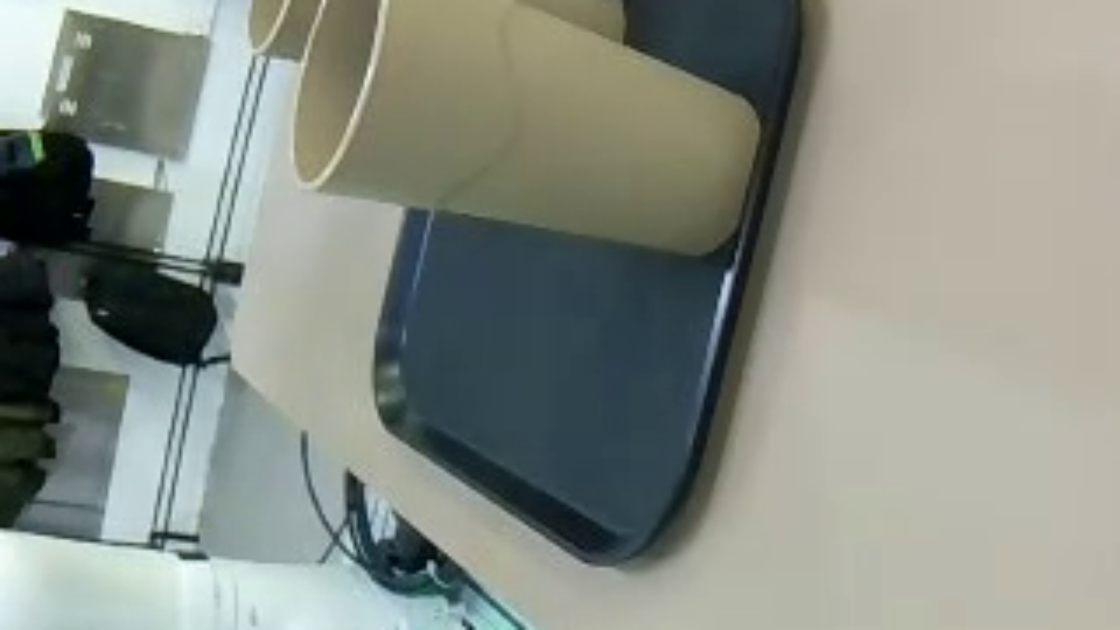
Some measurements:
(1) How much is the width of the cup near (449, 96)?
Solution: Approximately 7.3cm.
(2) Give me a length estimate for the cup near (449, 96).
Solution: Approximately 16.9cm.
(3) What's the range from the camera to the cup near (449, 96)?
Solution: Approximately 38.8cm.
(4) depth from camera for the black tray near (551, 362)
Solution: Approximately 58.9cm.
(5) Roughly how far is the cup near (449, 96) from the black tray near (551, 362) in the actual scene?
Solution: Approximately 21.4cm.
